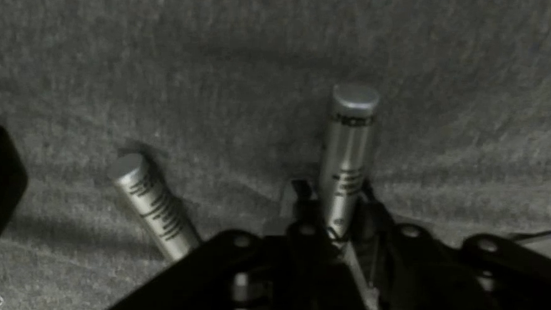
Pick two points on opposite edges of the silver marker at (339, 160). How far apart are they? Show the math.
Actual size ≈ 1.4 cm
Endpoints: (322, 158), (369, 166)
Apparent size = √((369 - 322)² + (166 - 158)²) = 48 px
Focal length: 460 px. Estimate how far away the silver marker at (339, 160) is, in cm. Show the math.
Depth = focal length × actual size / apparent size = 460 × 1.4 / 48 = 13.4 cm
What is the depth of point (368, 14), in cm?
13.4
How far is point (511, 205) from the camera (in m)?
0.180
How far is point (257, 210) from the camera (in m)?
0.184
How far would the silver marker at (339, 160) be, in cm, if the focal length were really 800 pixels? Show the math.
Depth = focal length × actual size / apparent size = 800 × 1.4 / 48 = 23.3 cm
